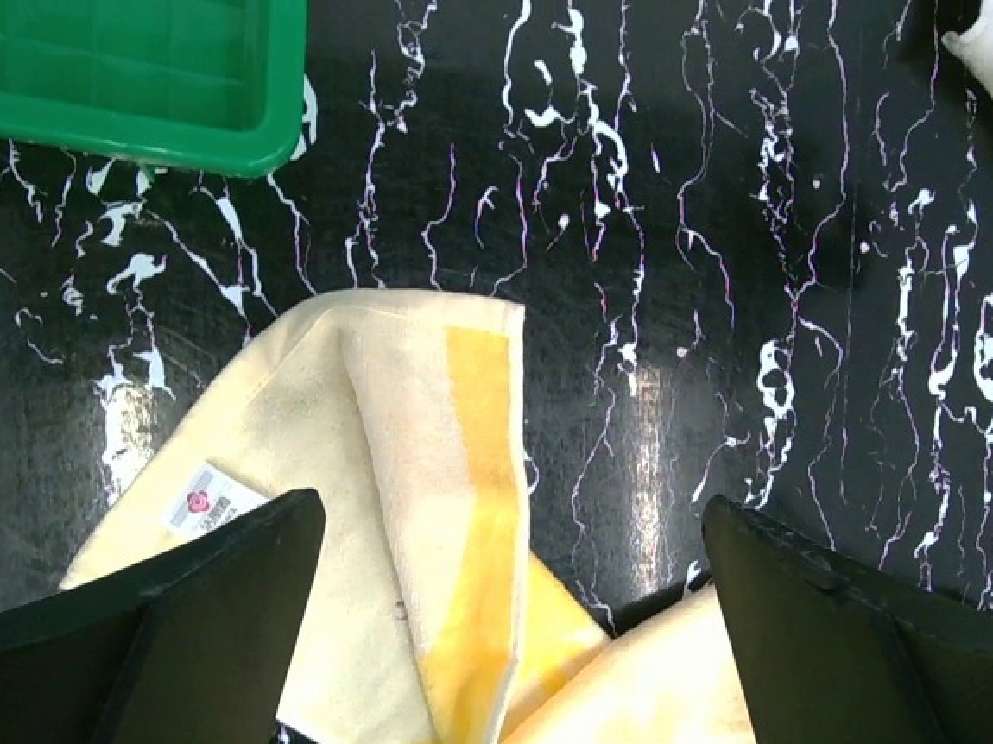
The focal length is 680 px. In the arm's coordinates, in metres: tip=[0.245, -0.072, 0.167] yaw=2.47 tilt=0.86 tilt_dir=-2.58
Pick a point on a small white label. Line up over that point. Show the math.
Small white label: at (213, 499)
Where the gripper would land: (394, 446)
Gap right in the picture ≈ -0.071 m
Gap up in the picture ≈ -0.022 m
Picture right, in the arm's axes = (cos(yaw), sin(yaw)) = (cos(2.47), sin(2.47)) = (-0.783, 0.622)
Picture up, in the arm's axes = (-sin(yaw), cos(yaw)) = (-0.622, -0.783)
Move = gap right * picture right + gap up * picture up = -0.071 * (-0.783, 0.622) + (-0.022) * (-0.622, -0.783) = (0.069, -0.027) m
Goal = tip + move = (0.245, -0.072) + (0.069, -0.027) = (0.314, -0.099) m
Distance to move = sqrt(0.069^2 + (-0.027)^2) = 0.074 m
Lined up before the move (within 0.02 m)? 0.074 >= 0.02, so no
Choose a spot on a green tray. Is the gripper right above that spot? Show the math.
Green tray: at (151, 81)
Where the gripper would land: (394, 446)
Gap right in the picture ≈ -0.090 m
Gap up in the picture ≈ 0.139 m
Picture right, in the arm's axes = (cos(yaw), sin(yaw)) = (cos(2.47), sin(2.47)) = (-0.783, 0.622)
Picture up, in the arm's axes = (-sin(yaw), cos(yaw)) = (-0.622, -0.783)
Move = gap right * picture right + gap up * picture up = -0.090 * (-0.783, 0.622) + 0.139 * (-0.622, -0.783) = (-0.016, -0.165) m
Goal = tip + move = (0.245, -0.072) + (-0.016, -0.165) = (0.229, -0.237) m
Distance to move = sqrt((-0.016)^2 + (-0.165)^2) = 0.166 m
Lined up (within 0.02 m)? 0.166 >= 0.02, so no
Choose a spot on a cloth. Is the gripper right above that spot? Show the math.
Cloth: at (451, 668)
Where the gripper would land: (394, 446)
Gap right in the picture ≈ 0.026 m
Gap up in the picture ≈ -0.102 m
Picture right, in the arm's axes = (cos(yaw), sin(yaw)) = (cos(2.47), sin(2.47)) = (-0.783, 0.622)
Picture up, in the arm's axes = (-sin(yaw), cos(yaw)) = (-0.622, -0.783)
Move = gap right * picture right + gap up * picture up = 0.026 * (-0.783, 0.622) + (-0.102) * (-0.622, -0.783) = (0.043, 0.096) m
Goal = tip + move = (0.245, -0.072) + (0.043, 0.096) = (0.288, 0.024) m
Distance to move = sqrt(0.043^2 + 0.096^2) = 0.105 m
Lined up (within 0.02 m)? 0.105 >= 0.02, so no
